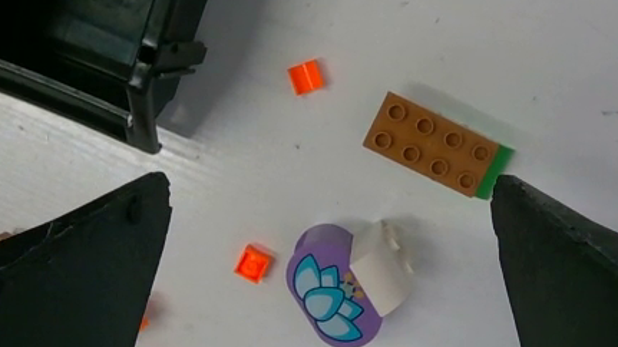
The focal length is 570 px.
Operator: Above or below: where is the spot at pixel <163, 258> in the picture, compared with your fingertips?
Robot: below
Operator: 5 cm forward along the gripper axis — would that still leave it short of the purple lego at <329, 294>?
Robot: nope
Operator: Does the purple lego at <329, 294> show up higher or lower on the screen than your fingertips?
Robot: lower
